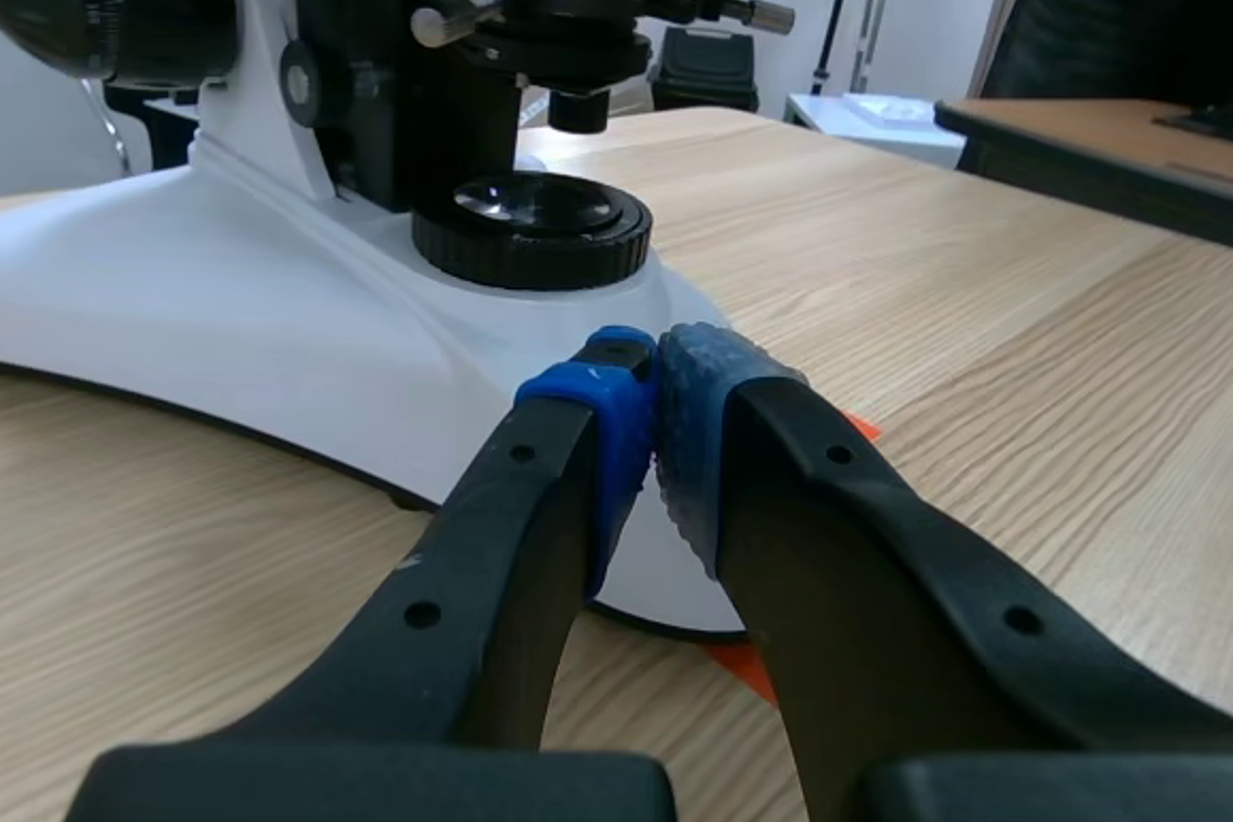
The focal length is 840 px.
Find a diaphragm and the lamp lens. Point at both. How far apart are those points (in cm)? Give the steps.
Diaphragm: pixel (561, 43), depth ~ 19.1 cm
Lamp lens: pixel (531, 220), depth ~ 20.9 cm
Offset across the image ~ 3.8 cm
Depth offset = 20.9 - 19.1 = 1.8 cm
Total distance = sqrt(offset across the image**2 + depth offset**2) = sqrt(3.8**2 + 1.8**2) = 4.2 cm
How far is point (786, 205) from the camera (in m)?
0.534
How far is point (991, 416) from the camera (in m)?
0.320
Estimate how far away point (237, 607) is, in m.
0.203
